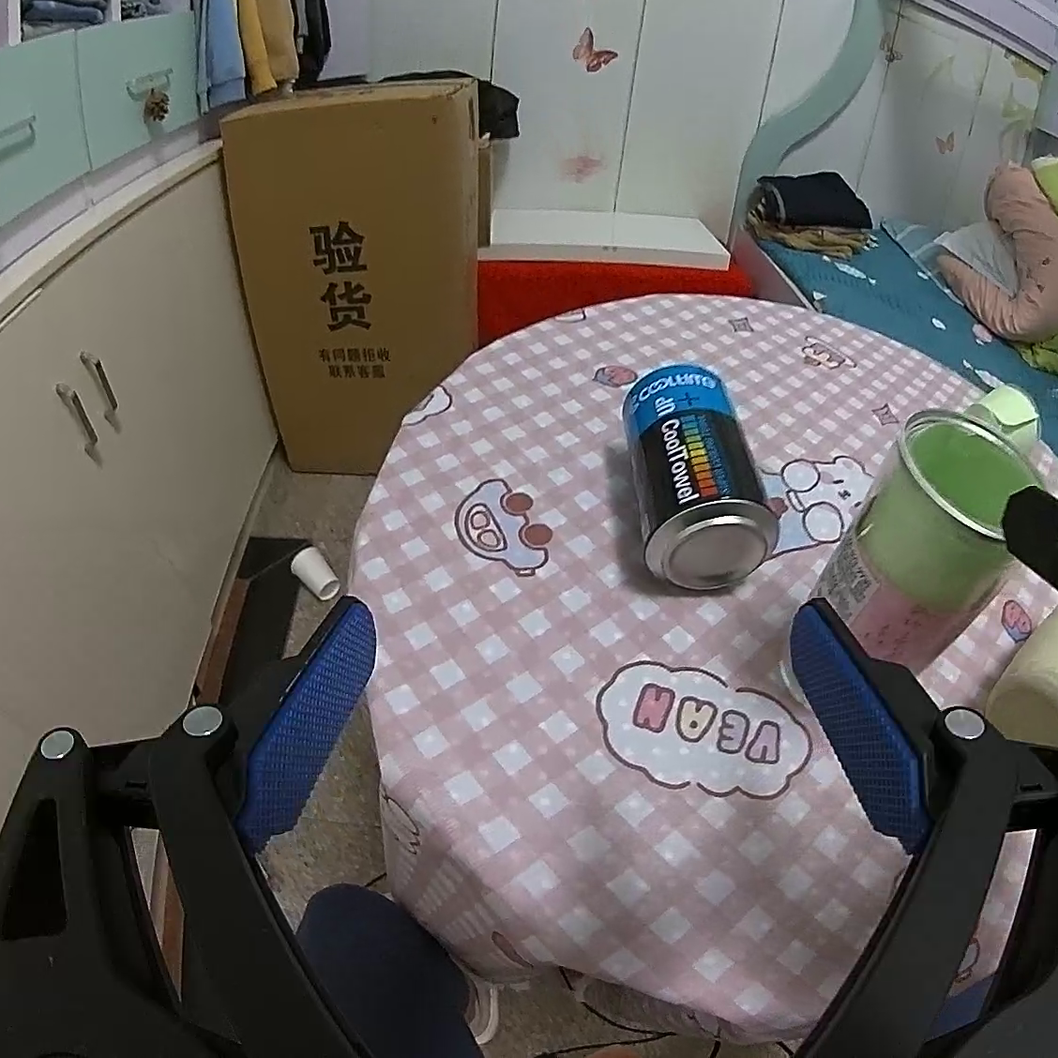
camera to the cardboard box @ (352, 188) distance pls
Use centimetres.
About 87.1 cm.

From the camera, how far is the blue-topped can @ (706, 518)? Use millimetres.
Around 251 mm.

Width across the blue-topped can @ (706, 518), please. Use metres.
0.059 m

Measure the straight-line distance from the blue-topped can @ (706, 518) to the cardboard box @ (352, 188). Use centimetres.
It comes to 90.2 cm.

